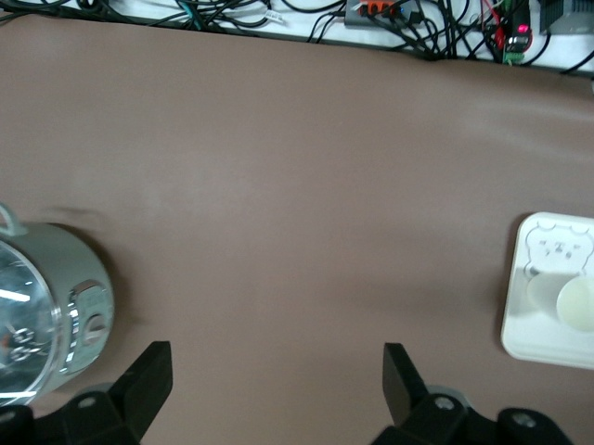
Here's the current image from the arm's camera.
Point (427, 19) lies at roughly 53.4 centimetres from the camera.
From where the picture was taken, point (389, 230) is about 54.6 centimetres away.
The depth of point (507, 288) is 54.4 centimetres.
